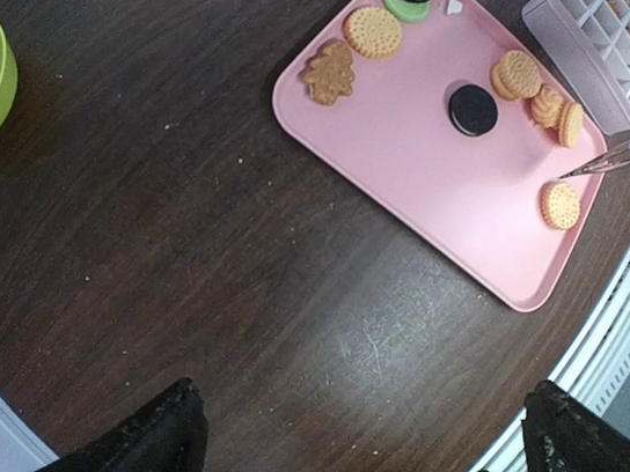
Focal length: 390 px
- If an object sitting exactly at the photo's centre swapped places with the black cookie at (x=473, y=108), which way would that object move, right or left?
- right
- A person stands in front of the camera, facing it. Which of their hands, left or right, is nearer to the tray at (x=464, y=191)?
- left
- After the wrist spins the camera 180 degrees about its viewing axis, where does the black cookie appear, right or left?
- left
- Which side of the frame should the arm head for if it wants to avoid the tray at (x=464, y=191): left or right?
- left
